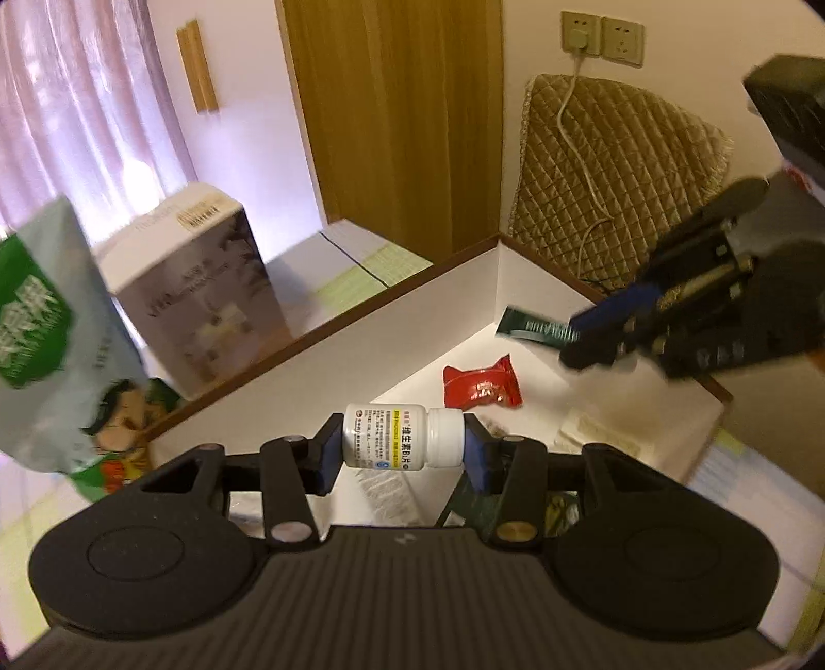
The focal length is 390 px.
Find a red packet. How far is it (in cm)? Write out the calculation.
Pixel: (481, 387)
Opposite edges: (443, 394), (517, 380)
Span in pixels = sqrt((517 - 443)^2 + (394 - 380)^2) = 75 px
Physical span: about 6.8 cm
Depth = focal length * physical span / span in pixels = 390 * 6.8 / 75 = 35.4 cm
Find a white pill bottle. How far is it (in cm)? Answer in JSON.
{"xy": [402, 437], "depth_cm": 13.6}
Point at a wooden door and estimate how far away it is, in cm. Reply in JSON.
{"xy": [397, 114], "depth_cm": 56.3}
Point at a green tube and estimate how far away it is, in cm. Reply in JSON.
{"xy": [535, 328], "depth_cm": 20.9}
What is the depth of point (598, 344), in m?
0.177
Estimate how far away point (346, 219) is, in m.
0.601
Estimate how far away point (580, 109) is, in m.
0.575
